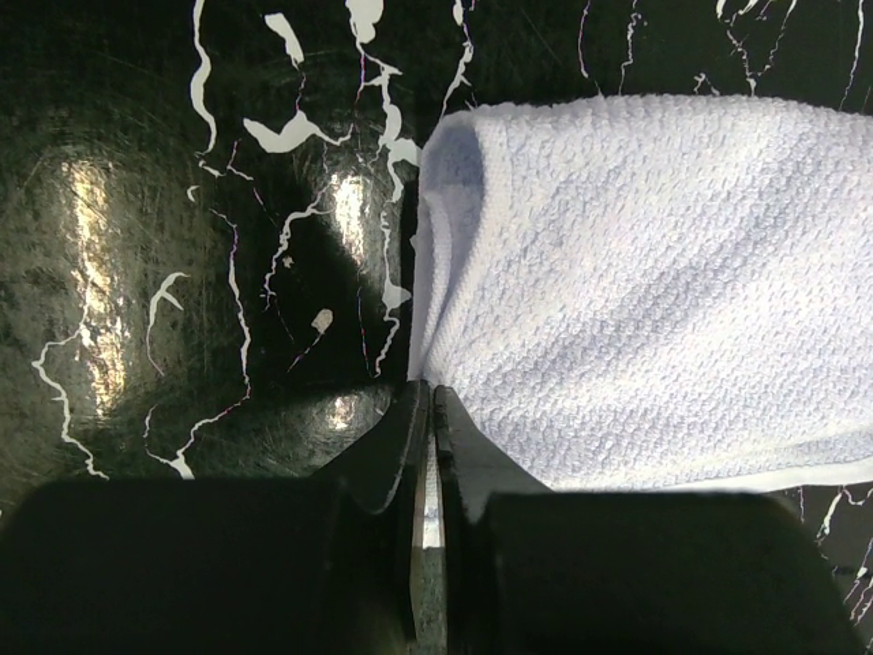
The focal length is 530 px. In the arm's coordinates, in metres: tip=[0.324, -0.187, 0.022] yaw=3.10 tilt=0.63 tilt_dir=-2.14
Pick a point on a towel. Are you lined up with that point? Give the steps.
Towel: at (644, 289)
Where the gripper would land if lowered vertically: (431, 401)
Error right in the picture ~ 0.061 m
Error up in the picture ~ 0.030 m
Picture right, in the arm's axes = (cos(yaw), sin(yaw)) = (cos(3.10), sin(3.10)) = (-0.999, 0.042)
Picture up, in the arm's axes = (-sin(yaw), cos(yaw)) = (-0.042, -0.999)
Move = error right * picture right + error up * picture up = 0.061 * (-0.999, 0.042) + 0.030 * (-0.042, -0.999) = (-0.062, -0.027) m
New position = tip + move = (0.324, -0.187) + (-0.062, -0.027) = (0.262, -0.214) m
Length of the move = sqrt((-0.062)**2 + (-0.027)**2) = 0.068 m
Lined up (within 0.02 m)? 0.068 >= 0.02, so no
